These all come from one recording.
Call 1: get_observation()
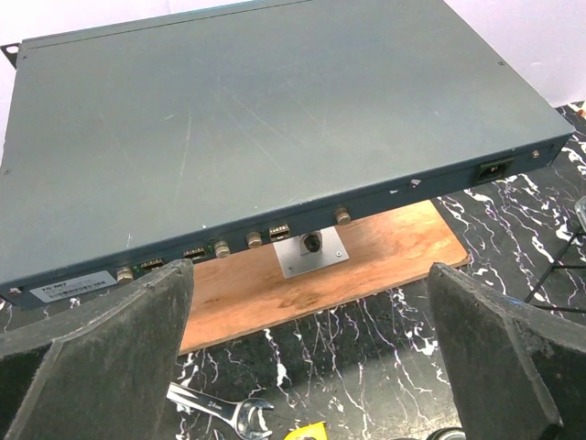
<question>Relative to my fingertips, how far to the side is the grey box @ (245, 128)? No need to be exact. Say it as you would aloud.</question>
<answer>left: five centimetres</answer>
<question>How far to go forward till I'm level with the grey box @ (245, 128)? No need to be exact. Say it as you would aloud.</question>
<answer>eighteen centimetres</answer>
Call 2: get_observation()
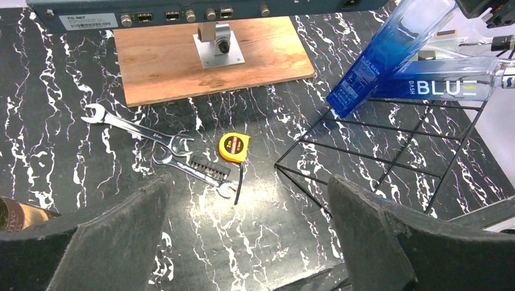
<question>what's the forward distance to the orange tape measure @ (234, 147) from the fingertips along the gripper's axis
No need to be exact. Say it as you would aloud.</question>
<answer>twenty-five centimetres</answer>
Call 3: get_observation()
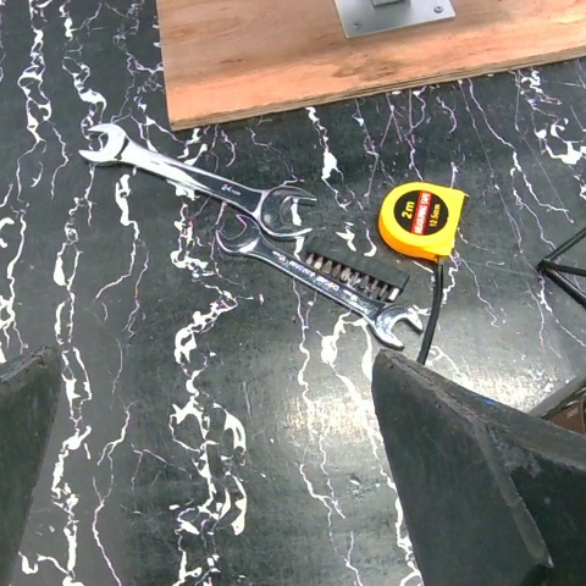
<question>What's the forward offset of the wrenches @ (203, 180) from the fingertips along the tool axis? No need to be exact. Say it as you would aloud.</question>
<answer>twenty-eight centimetres</answer>
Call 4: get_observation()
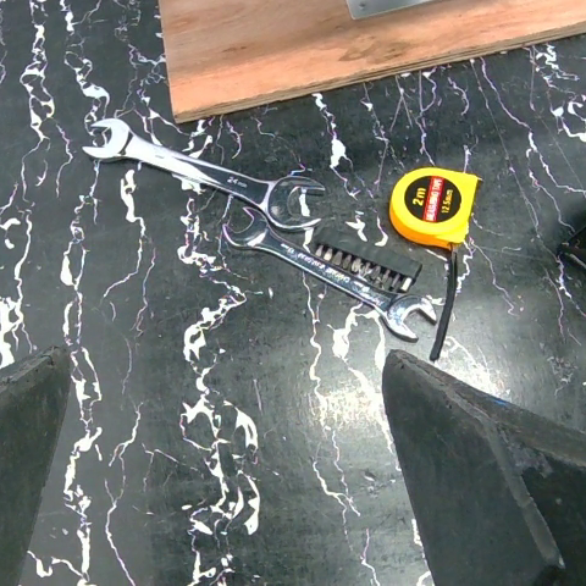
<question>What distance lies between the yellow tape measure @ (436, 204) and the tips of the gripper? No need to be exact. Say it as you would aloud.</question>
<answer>twenty-nine centimetres</answer>
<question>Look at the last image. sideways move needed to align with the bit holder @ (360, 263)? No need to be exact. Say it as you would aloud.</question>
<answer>right: ten centimetres</answer>
